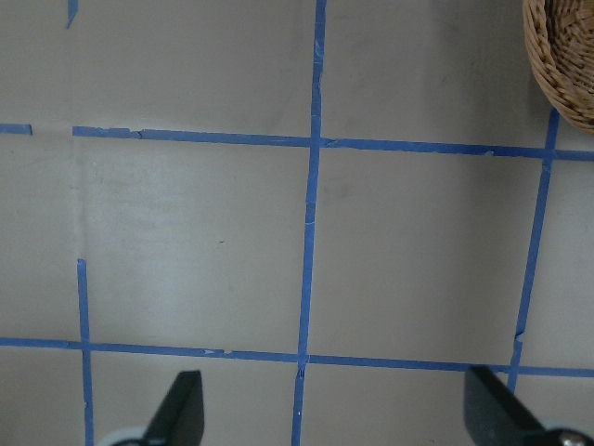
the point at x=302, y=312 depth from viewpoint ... 19 in
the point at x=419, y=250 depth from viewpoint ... 18 in
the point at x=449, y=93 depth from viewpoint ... 17 in
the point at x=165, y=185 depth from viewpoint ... 18 in
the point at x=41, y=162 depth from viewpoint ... 18 in
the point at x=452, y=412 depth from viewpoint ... 19 in
